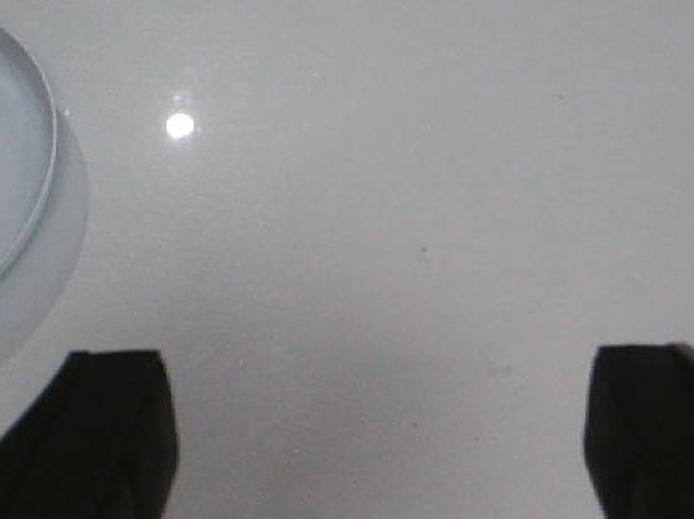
Prompt: Camera-to-point 146,301 range? Use meters.
Response: 0.370 metres

Prompt: Estimate depth: point 411,368. Use meters.
Response: 0.356 metres

Prompt: How far away does point 363,282 sit from the point where this was shot? Use meters.
Response: 0.371 metres

Prompt: Distance, point 411,368 to point 24,126? Use meters.
Response: 0.219 metres

